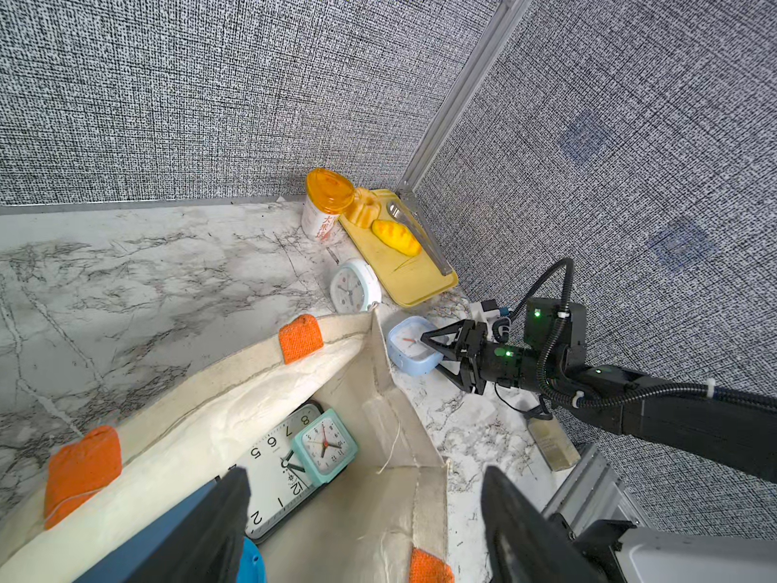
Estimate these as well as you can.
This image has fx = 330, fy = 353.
To crop the small teal clock at (324, 444) out of the photo while keeping the alarm clock at (353, 288), which edge should you trim from: top or bottom?
a) bottom b) top

a) bottom

If the picture were flipped upside down, would the alarm clock at (353, 288) be above the small teal clock at (324, 444)?
a) no b) yes

a) no

